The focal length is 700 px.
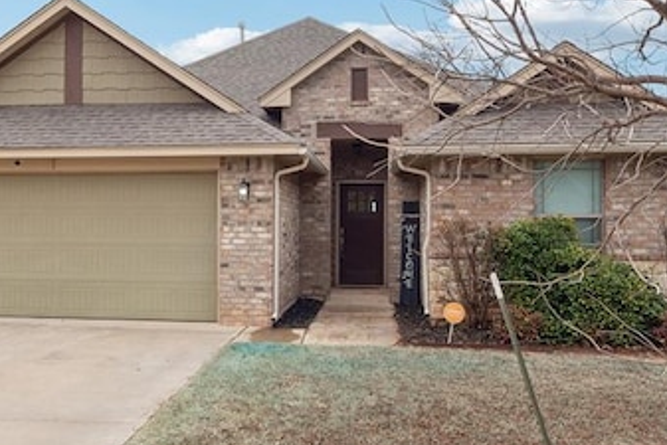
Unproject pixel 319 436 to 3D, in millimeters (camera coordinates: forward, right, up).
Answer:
(5075, -108, -1550)

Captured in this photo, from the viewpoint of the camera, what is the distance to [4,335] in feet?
30.1

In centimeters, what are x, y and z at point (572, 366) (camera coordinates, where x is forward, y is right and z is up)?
(775, 256, -156)

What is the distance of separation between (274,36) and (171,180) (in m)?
9.44

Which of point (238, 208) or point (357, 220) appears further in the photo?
point (357, 220)

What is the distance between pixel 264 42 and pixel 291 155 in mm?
9613

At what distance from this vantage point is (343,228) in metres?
15.1

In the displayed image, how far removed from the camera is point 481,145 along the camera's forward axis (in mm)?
9968

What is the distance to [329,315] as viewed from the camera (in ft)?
38.2

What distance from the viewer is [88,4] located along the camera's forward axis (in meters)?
11.3

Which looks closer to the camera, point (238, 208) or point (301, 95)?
point (238, 208)

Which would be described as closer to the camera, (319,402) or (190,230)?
(319,402)

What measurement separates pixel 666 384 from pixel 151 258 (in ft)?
23.2

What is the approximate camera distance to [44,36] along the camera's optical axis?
11680 mm

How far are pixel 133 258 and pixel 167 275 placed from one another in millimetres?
602

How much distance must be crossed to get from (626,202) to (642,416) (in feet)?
18.2

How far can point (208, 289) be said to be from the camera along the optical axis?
1053 cm

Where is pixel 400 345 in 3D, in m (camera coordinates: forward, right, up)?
(8.86, 0.83, -1.54)

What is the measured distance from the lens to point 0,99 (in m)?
11.8

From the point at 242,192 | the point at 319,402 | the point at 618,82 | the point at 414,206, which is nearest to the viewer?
the point at 618,82

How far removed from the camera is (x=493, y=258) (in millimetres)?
9561

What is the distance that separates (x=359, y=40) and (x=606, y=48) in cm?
874

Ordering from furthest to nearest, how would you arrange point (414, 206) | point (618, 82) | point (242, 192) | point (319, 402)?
point (414, 206) → point (242, 192) → point (319, 402) → point (618, 82)
